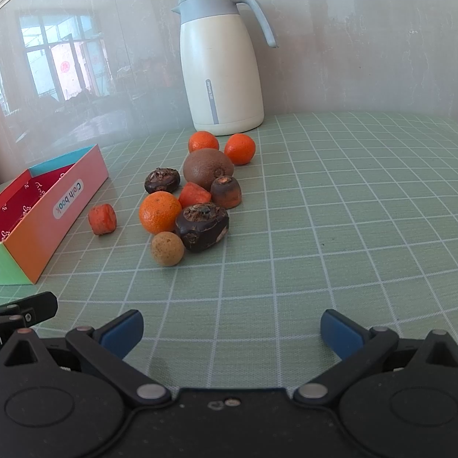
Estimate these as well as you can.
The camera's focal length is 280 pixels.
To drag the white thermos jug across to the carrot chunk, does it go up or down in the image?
down
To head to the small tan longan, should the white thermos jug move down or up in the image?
down
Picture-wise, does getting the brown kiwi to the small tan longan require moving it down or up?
down
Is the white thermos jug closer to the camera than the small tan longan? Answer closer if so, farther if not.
farther
